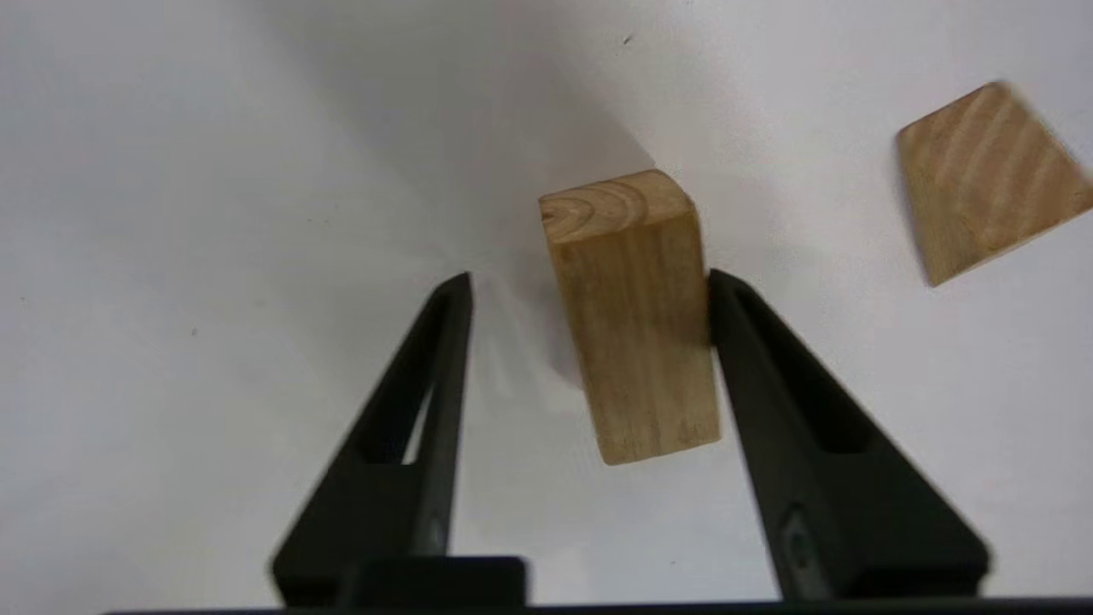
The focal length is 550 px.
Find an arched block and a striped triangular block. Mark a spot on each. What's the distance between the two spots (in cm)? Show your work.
Arched block: at (635, 325), depth ≈ 12.0 cm
Striped triangular block: at (983, 180), depth ≈ 12.2 cm
Difference in the image plane ≈ 8.5 cm
Depth difference = 12.2 - 12.0 = 0.2 cm
Distance = sqrt(difference in the image plane^2 + depth difference^2) = sqrt(8.5^2 + 0.2^2) = 8.5 cm
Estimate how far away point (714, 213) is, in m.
0.137
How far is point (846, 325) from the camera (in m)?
0.157
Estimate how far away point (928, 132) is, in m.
0.126
